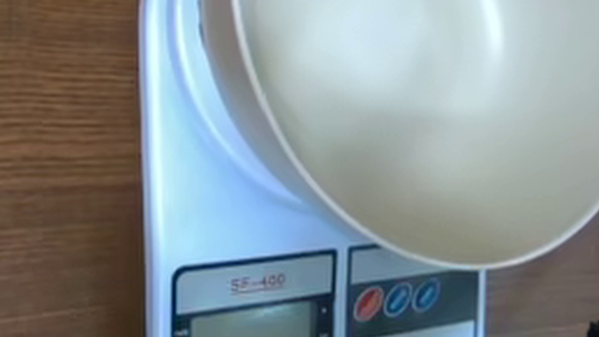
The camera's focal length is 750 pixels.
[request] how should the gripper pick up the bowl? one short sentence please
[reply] pinch it gently by the rim and keep it level as you lift.
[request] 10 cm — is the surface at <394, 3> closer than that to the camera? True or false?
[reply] false
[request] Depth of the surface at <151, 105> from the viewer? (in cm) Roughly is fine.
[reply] 26
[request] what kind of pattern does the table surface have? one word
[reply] woodgrain
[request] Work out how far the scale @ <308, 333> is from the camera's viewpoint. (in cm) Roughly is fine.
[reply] 30
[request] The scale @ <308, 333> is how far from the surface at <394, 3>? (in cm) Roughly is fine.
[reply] 13
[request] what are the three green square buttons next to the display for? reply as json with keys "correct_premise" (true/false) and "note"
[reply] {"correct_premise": false, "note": "the buttons are round, one red and two blue, and i can't make out what they're for"}
